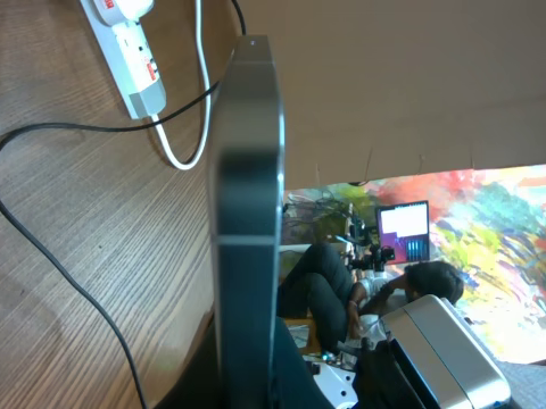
Give the depth of the spot at (322, 211) relative to the camera. No need to be exact. Tell me briefly. Estimated at 238 cm.
I want to know how far the spot at (112, 110) is from the camera. No need to be exact. Tell me briefly. 38 cm, roughly.
Looking at this photo, what's the depth of the spot at (529, 311)? No need to be exact. Tell me briefly. That's 264 cm.
Quick one: depth of the spot at (403, 49)? No need to be exact. Tell me briefly. About 70 cm from the camera.
What depth does the camera see the spot at (267, 122) at? No need to be exact. Tell me briefly. About 5 cm from the camera.
Report the depth value at the spot at (339, 208). No need to be exact. Tell me briefly. 237 cm or so.
